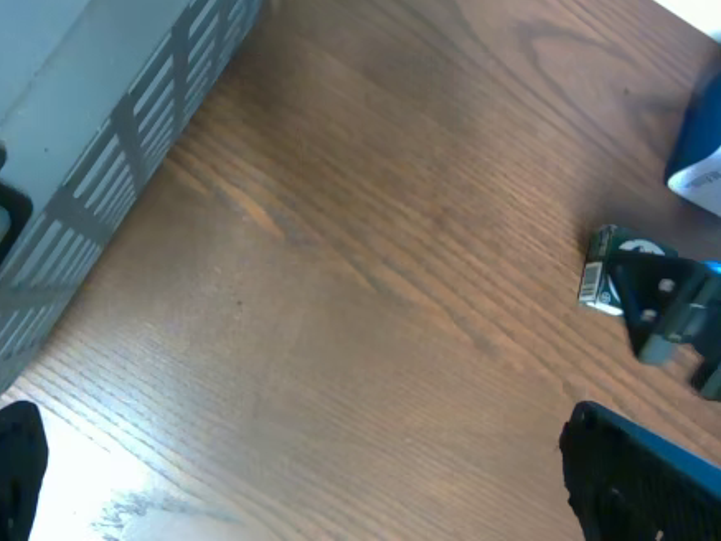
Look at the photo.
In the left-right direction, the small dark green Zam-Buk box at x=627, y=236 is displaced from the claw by 252 millimeters right.
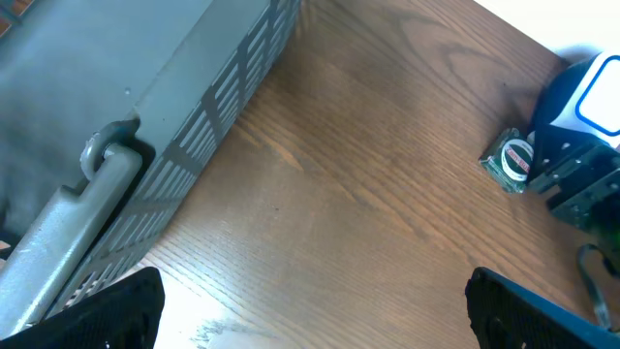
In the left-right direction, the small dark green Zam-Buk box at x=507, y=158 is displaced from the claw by 256 millimeters right.
